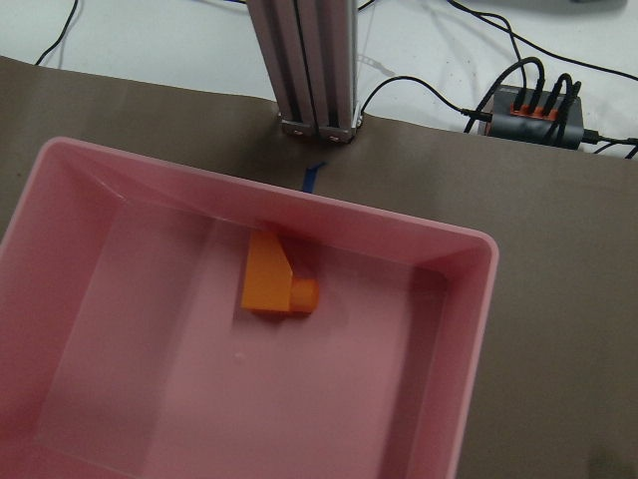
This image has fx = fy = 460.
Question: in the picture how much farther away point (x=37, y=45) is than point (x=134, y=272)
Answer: approximately 204 mm

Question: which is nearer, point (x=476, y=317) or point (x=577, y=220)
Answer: point (x=476, y=317)

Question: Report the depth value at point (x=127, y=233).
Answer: approximately 414 mm

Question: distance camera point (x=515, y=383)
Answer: approximately 359 mm

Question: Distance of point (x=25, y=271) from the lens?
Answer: approximately 335 mm

